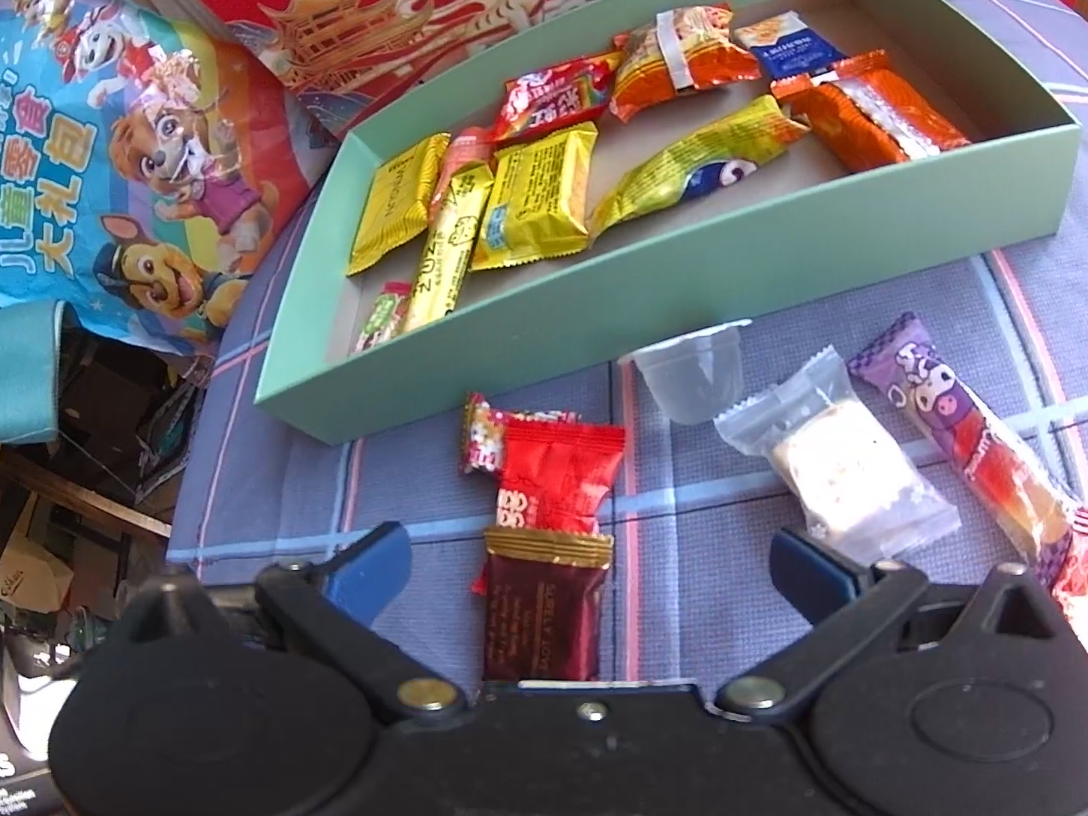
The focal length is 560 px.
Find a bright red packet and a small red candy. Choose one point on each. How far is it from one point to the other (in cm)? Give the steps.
Bright red packet: pixel (555, 475), depth ≈ 19.6 cm
Small red candy: pixel (484, 437), depth ≈ 22.2 cm
Offset across the image ≈ 3.2 cm
Depth offset = 22.2 − 19.6 = 2.6 cm
Distance = √(offset across the image² + depth offset²) = √(3.2² + 2.6²) = 4.1 cm
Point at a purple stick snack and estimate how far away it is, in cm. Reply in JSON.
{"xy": [964, 441], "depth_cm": 14.4}
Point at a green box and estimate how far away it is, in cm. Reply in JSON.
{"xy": [432, 358], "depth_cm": 22.2}
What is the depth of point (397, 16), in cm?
30.5
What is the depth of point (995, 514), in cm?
13.7
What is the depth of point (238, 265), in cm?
45.3
